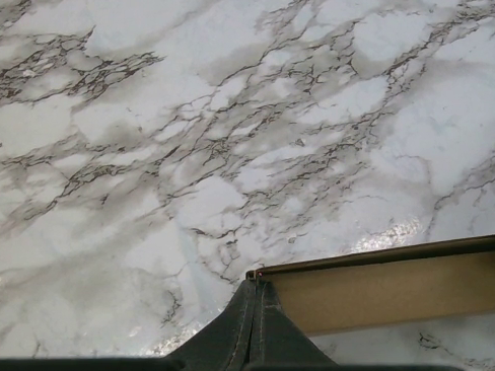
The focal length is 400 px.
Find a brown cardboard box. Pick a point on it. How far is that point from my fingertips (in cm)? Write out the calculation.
Where the fingertips would meet: at (258, 292), depth ≈ 14.9 cm
Brown cardboard box: at (466, 277), depth ≈ 15.7 cm
Forward = object depth - fingertip depth = 15.7 - 14.9 = 0.8 cm
Right of the fingertips ≈ 8.2 cm
Down from the fingertips ≈ -0.5 cm
Total distance = sqrt(forward^2 + right^2 + down^2) = sqrt(0.8^2 + 8.2^2 + (-0.5)^2) = 8.3 cm
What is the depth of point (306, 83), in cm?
28.5
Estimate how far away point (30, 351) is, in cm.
21.9
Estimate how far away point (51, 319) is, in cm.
22.5
